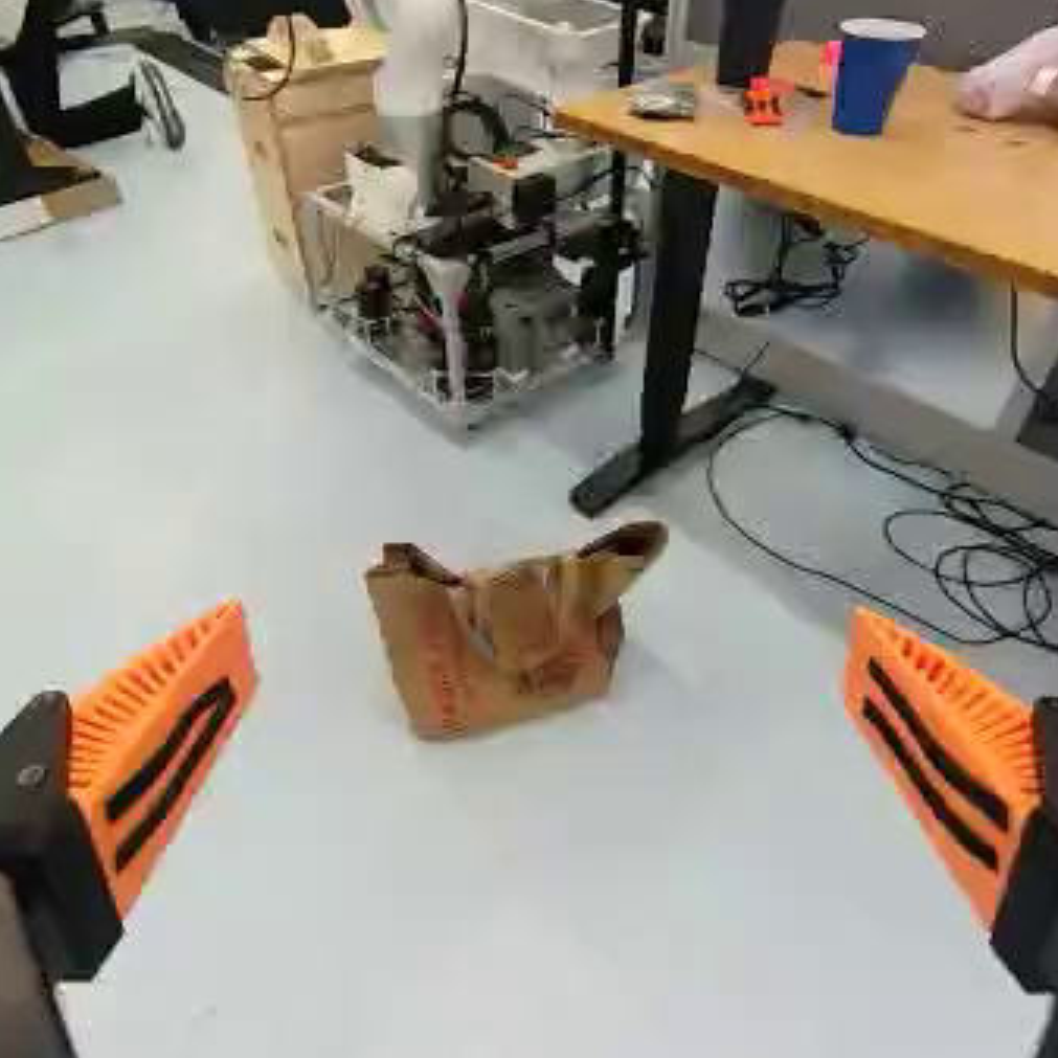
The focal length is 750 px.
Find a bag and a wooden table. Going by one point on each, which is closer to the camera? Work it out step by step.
Bag: pixel (503, 648), depth ≈ 97.6 cm
Wooden table: pixel (943, 218), depth ≈ 73.7 cm
Compare the depths: 73.7 < 97.6
Closer: wooden table
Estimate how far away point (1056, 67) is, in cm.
89.0
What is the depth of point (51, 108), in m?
2.757
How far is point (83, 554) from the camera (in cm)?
131.6
